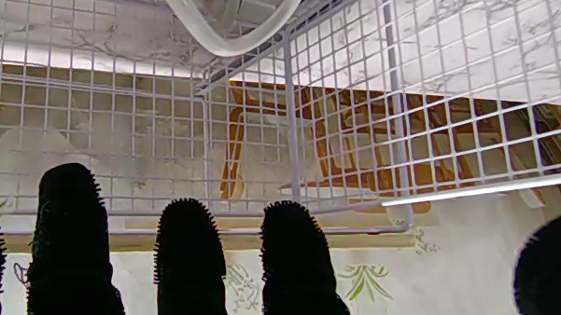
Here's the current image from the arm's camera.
Which is the closer of the two, the spot at column 131, row 140 or the spot at column 424, row 223? the spot at column 131, row 140
Which is the closer of the two, the spot at column 558, row 150 or the spot at column 459, row 16? the spot at column 459, row 16
Which is the closer of the two, the spot at column 224, row 142 or the spot at column 504, row 55? the spot at column 504, row 55
Tell me the distance between the spot at column 459, row 16 and the spot at column 224, row 142. about 410 millimetres
How far is it from the spot at column 558, row 150 over to the spot at column 504, row 55? about 619 millimetres
how far apart the spot at column 363, row 280 and the spot at column 131, row 140 about 394 millimetres
distance camera the spot at column 363, row 280 about 769 millimetres
